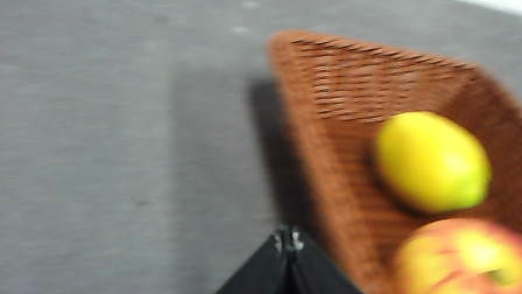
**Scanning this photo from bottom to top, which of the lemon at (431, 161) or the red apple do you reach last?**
The lemon.

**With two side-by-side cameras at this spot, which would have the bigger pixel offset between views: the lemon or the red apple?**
The red apple.

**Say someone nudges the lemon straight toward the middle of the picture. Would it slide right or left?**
Left.

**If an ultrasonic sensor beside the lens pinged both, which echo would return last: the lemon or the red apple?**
The lemon.

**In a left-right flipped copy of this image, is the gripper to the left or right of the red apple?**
Right.

